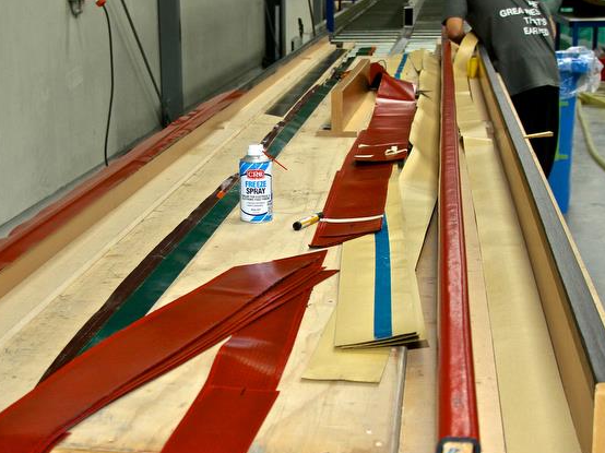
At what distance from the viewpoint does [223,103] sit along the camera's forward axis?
349 cm

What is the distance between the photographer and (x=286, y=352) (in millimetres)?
1416

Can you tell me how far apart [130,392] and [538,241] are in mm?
866

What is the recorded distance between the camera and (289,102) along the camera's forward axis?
12.1ft

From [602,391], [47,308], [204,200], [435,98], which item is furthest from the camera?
[435,98]

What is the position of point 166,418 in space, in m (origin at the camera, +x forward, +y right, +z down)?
(1.24, -0.19, 0.27)

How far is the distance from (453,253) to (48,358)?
71cm

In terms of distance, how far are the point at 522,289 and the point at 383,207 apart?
51cm

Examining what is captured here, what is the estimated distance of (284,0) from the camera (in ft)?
31.1

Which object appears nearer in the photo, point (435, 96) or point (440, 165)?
point (440, 165)

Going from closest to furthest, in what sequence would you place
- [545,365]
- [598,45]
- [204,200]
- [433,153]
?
[545,365], [204,200], [433,153], [598,45]

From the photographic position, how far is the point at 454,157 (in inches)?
91.3

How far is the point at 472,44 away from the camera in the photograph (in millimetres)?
4241

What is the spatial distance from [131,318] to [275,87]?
2631 millimetres

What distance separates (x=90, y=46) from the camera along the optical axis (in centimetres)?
507

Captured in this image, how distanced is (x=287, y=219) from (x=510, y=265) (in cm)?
58

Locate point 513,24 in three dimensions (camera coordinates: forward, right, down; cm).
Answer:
(406, 97, -93)

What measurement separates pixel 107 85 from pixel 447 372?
4.53 metres

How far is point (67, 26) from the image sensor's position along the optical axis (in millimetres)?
4765

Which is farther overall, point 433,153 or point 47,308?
point 433,153

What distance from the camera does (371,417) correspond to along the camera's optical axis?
47.8 inches

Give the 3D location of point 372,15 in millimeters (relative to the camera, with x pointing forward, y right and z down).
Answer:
(8648, 688, -2049)

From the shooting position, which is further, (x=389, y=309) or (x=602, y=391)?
(x=389, y=309)
